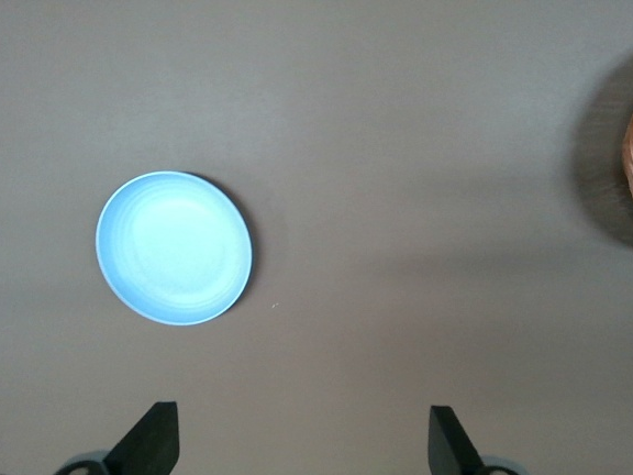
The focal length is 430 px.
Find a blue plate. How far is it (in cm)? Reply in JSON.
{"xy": [171, 236], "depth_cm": 55.2}
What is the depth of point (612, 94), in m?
0.49
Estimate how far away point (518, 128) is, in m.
0.51
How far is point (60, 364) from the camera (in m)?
0.61
